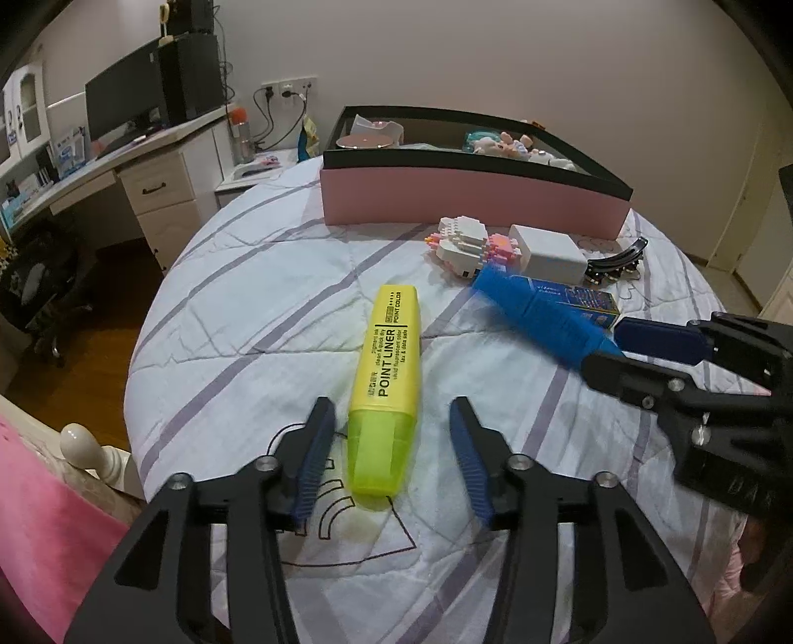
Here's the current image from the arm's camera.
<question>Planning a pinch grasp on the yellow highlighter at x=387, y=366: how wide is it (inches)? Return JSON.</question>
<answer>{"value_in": 1.0}</answer>
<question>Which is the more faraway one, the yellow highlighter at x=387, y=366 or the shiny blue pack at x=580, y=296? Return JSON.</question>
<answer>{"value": "shiny blue pack"}</answer>
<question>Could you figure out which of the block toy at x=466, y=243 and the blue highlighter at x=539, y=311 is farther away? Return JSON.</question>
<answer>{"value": "block toy"}</answer>
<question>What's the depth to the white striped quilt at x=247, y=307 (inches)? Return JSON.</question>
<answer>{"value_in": 6.1}</answer>
